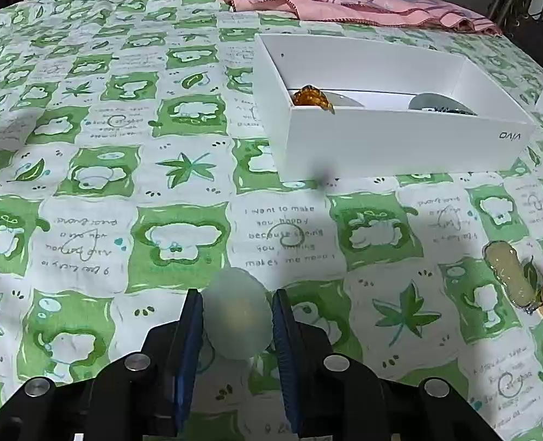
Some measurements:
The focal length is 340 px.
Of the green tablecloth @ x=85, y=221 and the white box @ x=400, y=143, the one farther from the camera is the white box.
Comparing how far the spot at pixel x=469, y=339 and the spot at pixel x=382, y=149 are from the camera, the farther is the spot at pixel x=382, y=149.
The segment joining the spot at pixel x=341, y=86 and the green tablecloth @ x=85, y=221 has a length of 0.200 metres.
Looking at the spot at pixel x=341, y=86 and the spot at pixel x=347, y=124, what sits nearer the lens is the spot at pixel x=347, y=124.
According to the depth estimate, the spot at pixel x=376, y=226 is 0.161 metres from the camera.
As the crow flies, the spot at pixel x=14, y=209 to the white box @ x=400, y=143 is 0.208 metres.
